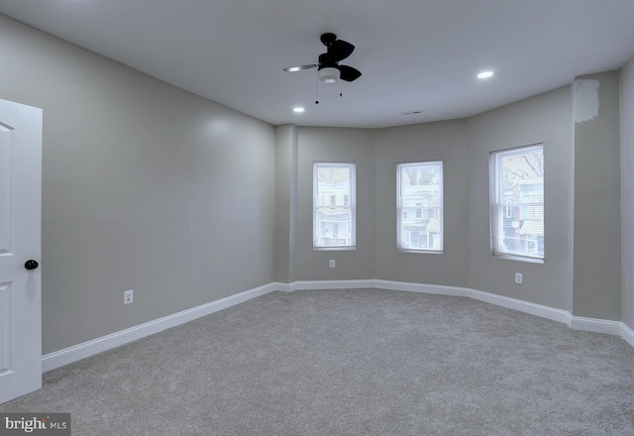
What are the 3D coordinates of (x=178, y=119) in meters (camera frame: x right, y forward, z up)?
(-1.57, 3.89, 1.12)

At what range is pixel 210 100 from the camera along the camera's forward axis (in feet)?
14.2

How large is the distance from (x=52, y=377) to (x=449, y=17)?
401cm

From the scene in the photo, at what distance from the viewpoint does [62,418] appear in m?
2.10

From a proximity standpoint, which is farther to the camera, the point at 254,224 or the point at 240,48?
the point at 254,224

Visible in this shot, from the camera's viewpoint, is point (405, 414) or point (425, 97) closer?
point (405, 414)

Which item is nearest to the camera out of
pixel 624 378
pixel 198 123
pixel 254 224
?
pixel 624 378

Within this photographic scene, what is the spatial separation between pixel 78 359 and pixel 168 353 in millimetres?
715

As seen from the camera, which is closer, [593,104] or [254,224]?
[593,104]

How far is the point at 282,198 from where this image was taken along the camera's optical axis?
550 centimetres

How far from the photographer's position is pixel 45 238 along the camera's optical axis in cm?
271

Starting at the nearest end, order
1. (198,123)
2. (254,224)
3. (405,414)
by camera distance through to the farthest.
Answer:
(405,414) → (198,123) → (254,224)

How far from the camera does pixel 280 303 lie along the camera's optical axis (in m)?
4.74

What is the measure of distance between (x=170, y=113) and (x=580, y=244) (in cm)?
467

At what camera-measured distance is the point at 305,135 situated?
5609 mm

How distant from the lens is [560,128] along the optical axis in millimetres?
3967

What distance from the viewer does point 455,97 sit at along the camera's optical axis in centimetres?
423

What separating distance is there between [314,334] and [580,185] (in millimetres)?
3233

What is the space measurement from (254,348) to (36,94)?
275cm

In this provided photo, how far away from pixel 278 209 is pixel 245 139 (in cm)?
124

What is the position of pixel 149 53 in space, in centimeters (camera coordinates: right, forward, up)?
(-151, 307, 148)

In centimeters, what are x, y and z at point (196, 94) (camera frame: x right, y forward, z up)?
(-145, 412, 148)

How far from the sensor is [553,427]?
2008 millimetres
